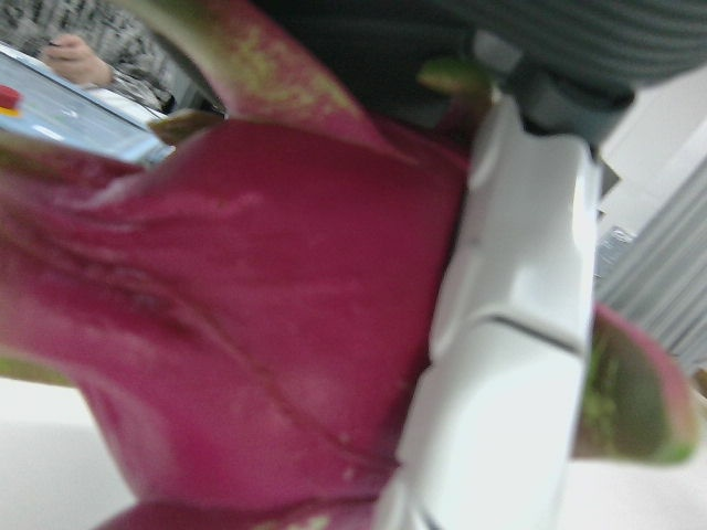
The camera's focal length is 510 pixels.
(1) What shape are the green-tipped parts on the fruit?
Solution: They are flat, tapering flaps, like leaves.
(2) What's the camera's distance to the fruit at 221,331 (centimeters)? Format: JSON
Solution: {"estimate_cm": 8.3}
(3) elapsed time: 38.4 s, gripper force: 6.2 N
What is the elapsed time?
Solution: The elapsed time is 38.4 s.
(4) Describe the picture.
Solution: A close-up of a dragon fruit with green-tipped scales next to a white robotic finger, with a person's hand in the background.
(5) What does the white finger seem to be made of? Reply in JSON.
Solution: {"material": "plastic"}
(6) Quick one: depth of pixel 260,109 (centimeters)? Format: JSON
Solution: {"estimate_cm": 8.6}
